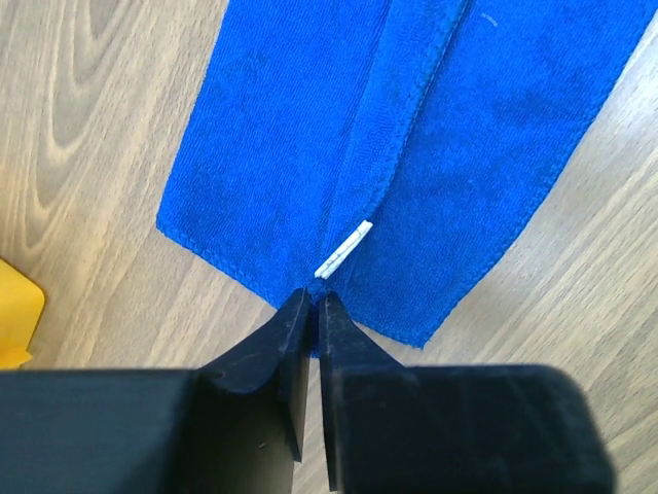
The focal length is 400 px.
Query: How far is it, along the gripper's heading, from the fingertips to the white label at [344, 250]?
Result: 2.1 cm
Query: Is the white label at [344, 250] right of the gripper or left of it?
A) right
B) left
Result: A)
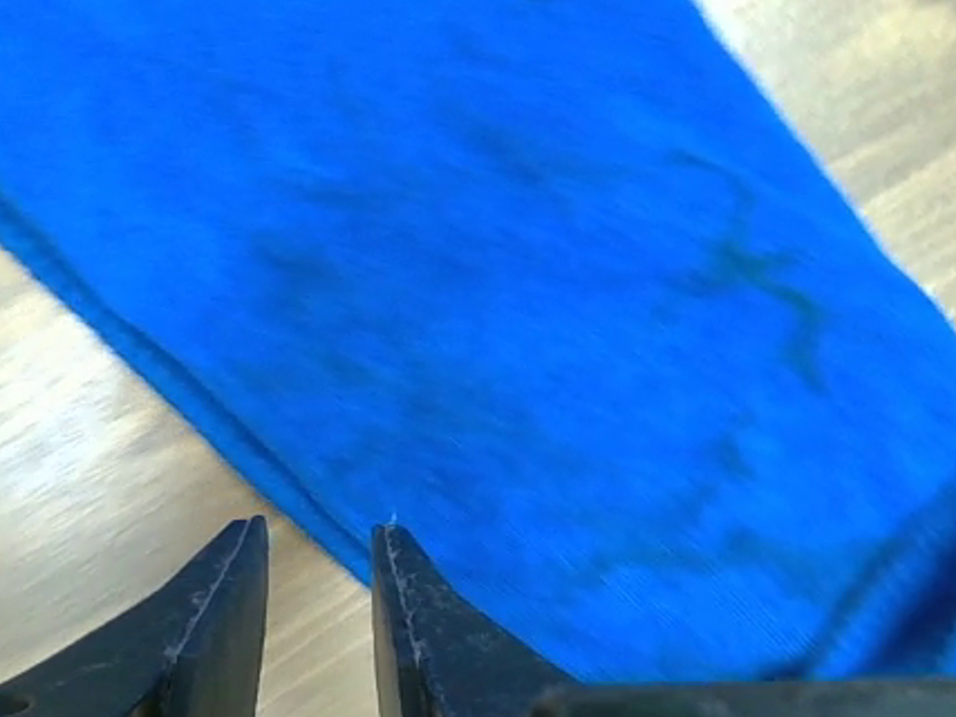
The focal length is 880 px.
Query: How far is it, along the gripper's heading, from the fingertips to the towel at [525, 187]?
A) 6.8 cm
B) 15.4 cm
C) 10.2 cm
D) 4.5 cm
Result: A)
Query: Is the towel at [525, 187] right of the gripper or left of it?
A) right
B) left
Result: A)
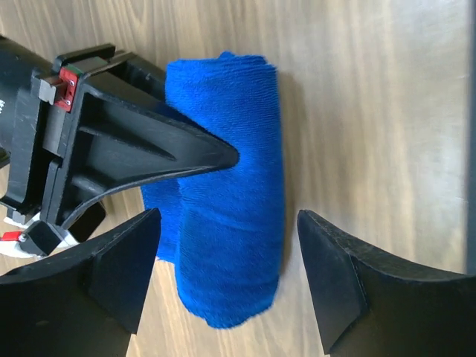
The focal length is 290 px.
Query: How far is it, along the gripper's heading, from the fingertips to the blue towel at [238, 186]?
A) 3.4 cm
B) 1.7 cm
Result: B)
